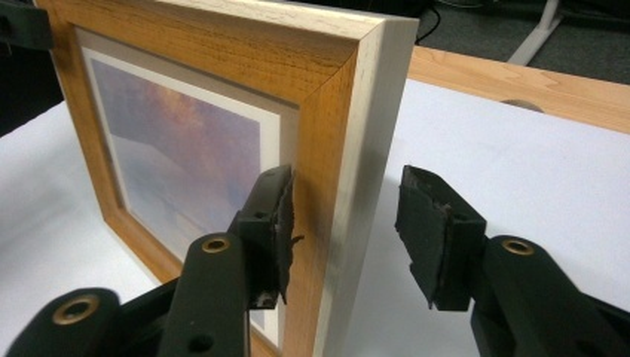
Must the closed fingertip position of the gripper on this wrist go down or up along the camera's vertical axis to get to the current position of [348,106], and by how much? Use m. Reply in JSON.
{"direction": "up", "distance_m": 0.023}

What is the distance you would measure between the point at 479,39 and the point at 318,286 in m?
1.678

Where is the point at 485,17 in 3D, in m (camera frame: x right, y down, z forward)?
(0.828, -0.781, 1.556)

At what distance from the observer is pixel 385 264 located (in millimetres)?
230

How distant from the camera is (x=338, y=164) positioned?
8.1 centimetres

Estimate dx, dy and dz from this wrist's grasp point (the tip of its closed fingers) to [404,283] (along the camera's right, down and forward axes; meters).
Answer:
(0.052, 0.065, 0.106)

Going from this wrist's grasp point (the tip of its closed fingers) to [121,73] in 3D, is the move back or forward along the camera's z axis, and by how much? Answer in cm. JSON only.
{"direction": "forward", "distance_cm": 6.7}

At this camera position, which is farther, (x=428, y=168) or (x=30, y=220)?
(x=30, y=220)

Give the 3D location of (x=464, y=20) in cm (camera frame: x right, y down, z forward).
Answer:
(73.6, -77.5, 157.5)

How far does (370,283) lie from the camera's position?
223 millimetres

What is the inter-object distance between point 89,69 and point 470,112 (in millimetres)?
311

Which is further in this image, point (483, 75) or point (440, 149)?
point (483, 75)

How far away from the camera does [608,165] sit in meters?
0.244

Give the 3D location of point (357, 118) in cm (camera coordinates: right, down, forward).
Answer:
(1.0, -1.4, 7.3)

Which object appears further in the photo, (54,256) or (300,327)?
(54,256)

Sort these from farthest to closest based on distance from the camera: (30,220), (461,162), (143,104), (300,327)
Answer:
(30,220) → (461,162) → (143,104) → (300,327)

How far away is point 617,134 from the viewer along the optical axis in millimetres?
260

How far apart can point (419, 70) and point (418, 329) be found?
30.9 centimetres

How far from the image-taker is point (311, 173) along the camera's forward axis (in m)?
0.088

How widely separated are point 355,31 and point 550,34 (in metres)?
1.745

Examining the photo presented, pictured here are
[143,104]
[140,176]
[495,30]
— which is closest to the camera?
[143,104]

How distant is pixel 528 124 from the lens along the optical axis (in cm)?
28.5

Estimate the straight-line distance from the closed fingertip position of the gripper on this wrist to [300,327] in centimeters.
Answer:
4.9

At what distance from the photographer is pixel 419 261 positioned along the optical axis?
3.27 inches

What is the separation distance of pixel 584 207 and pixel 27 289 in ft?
1.471

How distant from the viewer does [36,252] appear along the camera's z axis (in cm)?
30.3

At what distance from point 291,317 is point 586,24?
6.099 ft
